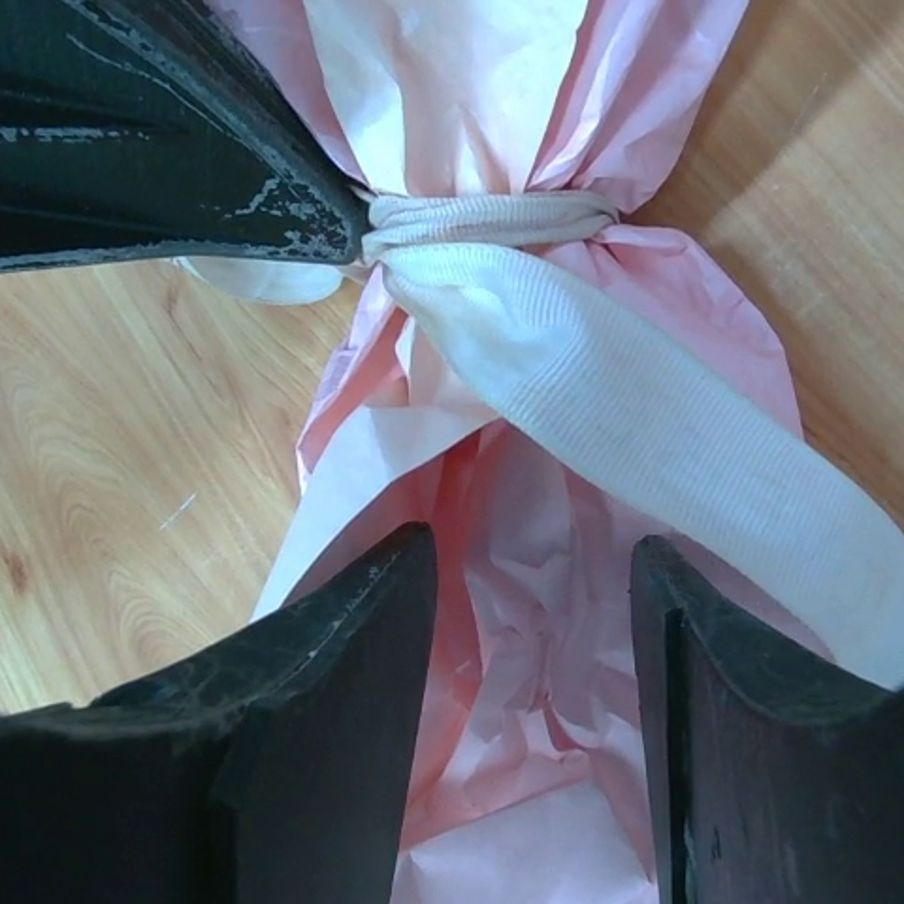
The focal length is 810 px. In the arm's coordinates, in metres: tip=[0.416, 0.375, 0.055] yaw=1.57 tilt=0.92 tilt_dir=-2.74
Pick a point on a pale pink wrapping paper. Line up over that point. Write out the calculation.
Pale pink wrapping paper: pixel (462, 95)
Spot straight below the gripper: (546, 539)
Offset right in the picture ~ -0.004 m
Offset up in the picture ~ 0.078 m
Picture right, in the arm's axes = (cos(yaw), sin(yaw)) = (cos(1.57), sin(1.57)) = (0.001, 1.000)
Picture up, in the arm's axes = (-sin(yaw), cos(yaw)) = (-1.000, 0.001)
Move = offset right * picture right + offset up * picture up = -0.004 * (0.001, 1.000) + 0.078 * (-1.000, 0.001) = (-0.078, -0.004) m
Goal = tip + move = (0.416, 0.375) + (-0.078, -0.004) = (0.338, 0.371) m
Distance to move = sqrt((-0.078)**2 + (-0.004)**2) = 0.078 m
Lined up before moving (within 0.02 m)? 0.078 >= 0.02, so no
